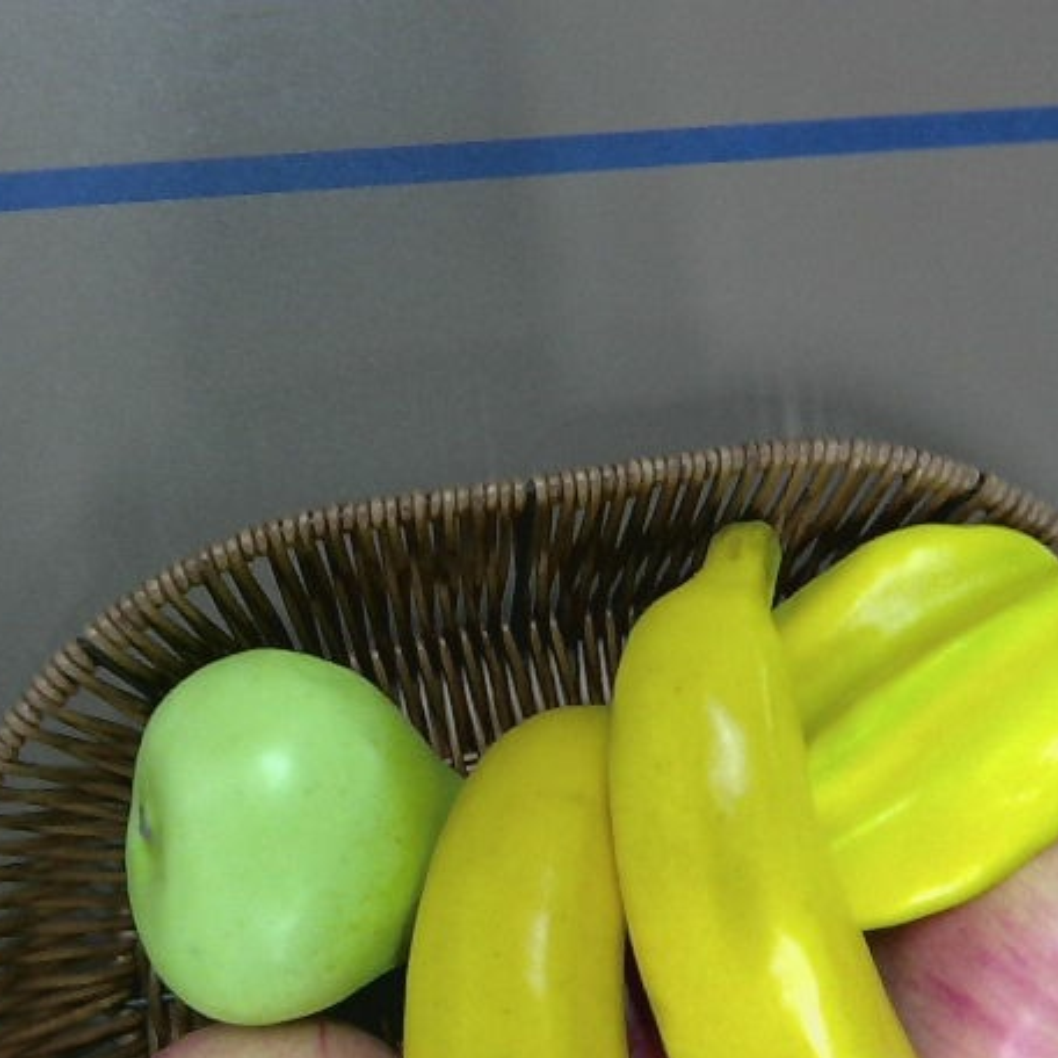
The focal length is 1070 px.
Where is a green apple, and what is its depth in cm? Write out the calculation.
Position in the image: (274, 836)
Opposite edges: (216, 1020), (331, 664)
Size in pixels = sqrt((331 - 216)^2 + (1020 - 664)^2) = 374 px
Actual size ≈ 7.1 cm
Distance from the camera = focal length * actual size / size in pixels = 1070 * 7.1 / 374 = 20.3 cm
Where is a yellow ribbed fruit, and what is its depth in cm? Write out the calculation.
Position in the image: (970, 718)
Opposite edges: (908, 529), (1024, 863)
Size in pixels = sqrt((1024 - 908)^2 + (863 - 529)^2) = 354 px
Actual size ≈ 6.4 cm
Distance from the camera = focal length * actual size / size in pixels = 1070 * 6.4 / 354 = 19.3 cm
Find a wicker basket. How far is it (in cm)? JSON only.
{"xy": [365, 555], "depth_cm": 23.9}
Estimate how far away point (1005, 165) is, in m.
0.288
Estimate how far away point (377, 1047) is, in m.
0.210
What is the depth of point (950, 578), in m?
0.206
